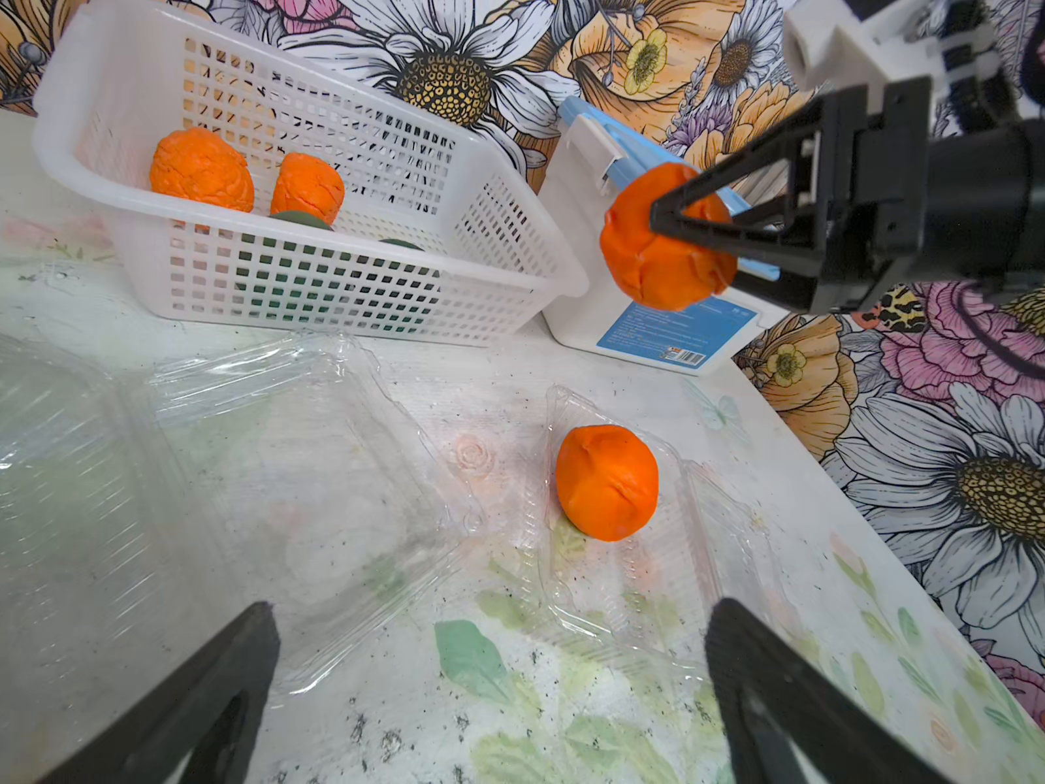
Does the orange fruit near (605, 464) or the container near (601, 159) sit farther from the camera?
container
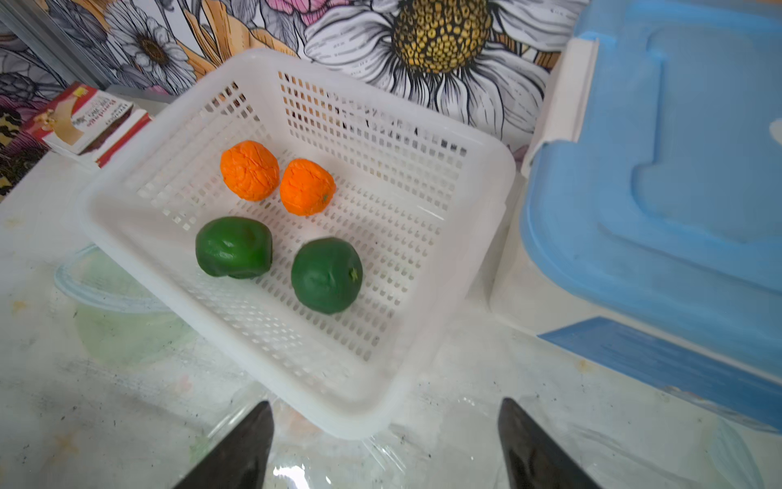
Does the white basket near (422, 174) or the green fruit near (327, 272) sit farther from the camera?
white basket
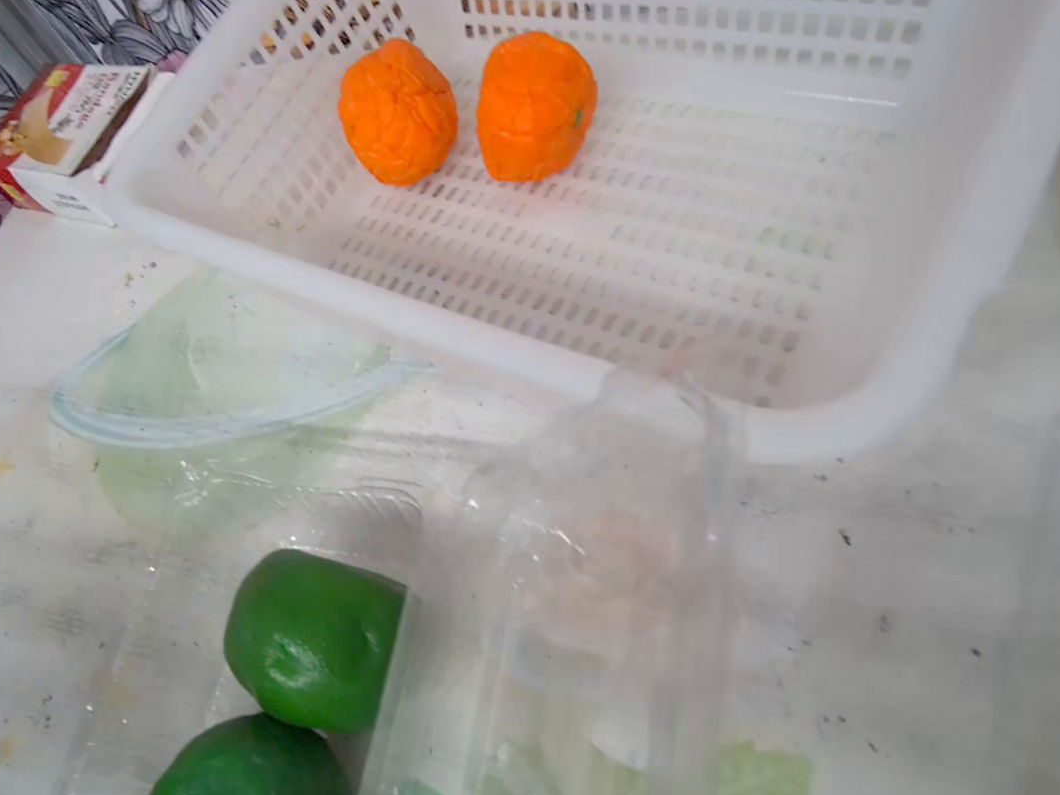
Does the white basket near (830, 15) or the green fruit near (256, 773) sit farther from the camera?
white basket
